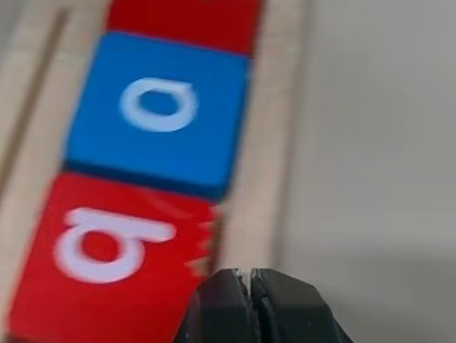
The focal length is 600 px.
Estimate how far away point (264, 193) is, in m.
0.115
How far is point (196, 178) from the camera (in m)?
0.106
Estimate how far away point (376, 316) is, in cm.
10.8
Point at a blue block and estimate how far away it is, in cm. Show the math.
Position in the image: (159, 108)
Edge pixels: (80, 97), (239, 130)
Size in the image = √((239 - 80)² + (130 - 97)²) = 162 px
Actual size ≈ 3.0 cm
Distance from the camera = focal length × actual size / size in the image = 600 × 3.0 / 162 = 11.1 cm
